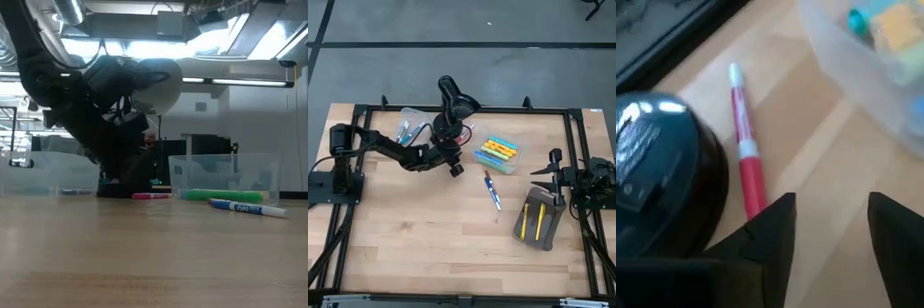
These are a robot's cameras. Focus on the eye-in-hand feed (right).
(1) How far must the end effector move forward until its tips are level with the red marker located at 745,151?
Solution: 2 inches
